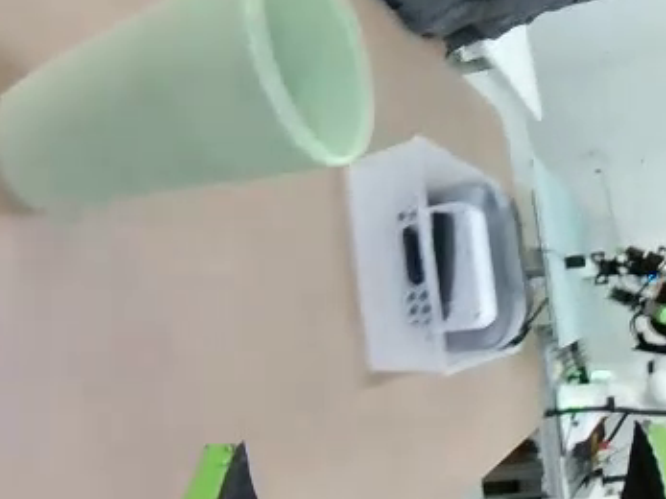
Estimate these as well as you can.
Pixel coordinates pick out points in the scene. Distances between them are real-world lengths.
the spot at [361, 208] distance from the spot at [162, 365]: 11.3in
measured depth of the spot at [162, 365]: 15.1in
the spot at [361, 208] z distance from camera: 24.5in
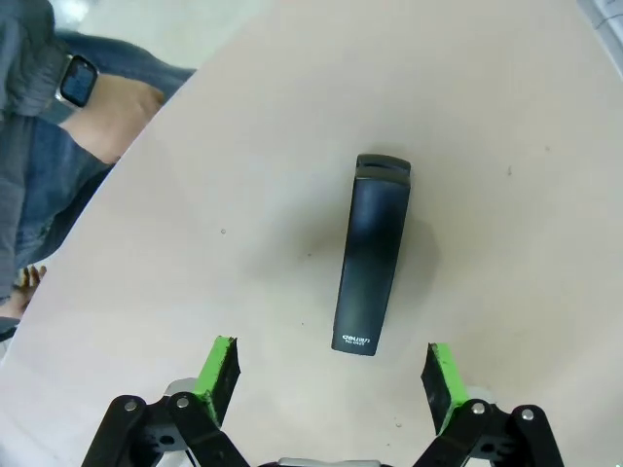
the spot at [171, 344] distance from the spot at [279, 125]: 7.9in
measured depth of the spot at [171, 344]: 10.9in
the spot at [152, 20] z distance from camera: 38.1in
